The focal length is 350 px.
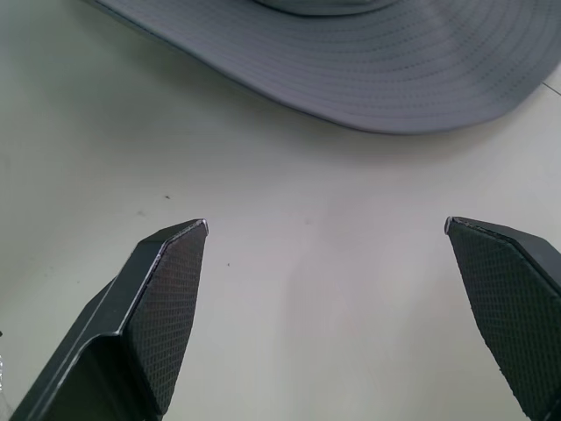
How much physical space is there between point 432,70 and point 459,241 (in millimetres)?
120

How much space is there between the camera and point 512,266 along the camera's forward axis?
0.235 ft

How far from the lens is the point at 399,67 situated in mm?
175

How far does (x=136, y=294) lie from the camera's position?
0.062 m

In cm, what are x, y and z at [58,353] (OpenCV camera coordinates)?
(-3.5, 2.3, 5.5)

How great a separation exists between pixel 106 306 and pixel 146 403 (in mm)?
20

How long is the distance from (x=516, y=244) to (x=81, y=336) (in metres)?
0.084

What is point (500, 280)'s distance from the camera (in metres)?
0.076

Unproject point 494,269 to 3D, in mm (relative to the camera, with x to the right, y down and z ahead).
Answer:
(50, 14, 78)

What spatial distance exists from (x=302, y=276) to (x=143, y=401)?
9.2cm

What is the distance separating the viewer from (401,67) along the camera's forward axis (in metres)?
0.176

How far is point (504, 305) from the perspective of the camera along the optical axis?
7.5 centimetres

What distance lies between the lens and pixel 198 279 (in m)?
0.094

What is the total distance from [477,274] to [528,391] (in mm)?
27

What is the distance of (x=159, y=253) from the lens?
7.1cm

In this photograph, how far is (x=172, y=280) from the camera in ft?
0.241

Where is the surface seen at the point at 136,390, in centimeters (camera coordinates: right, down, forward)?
(-2.5, 3.3, 6.2)
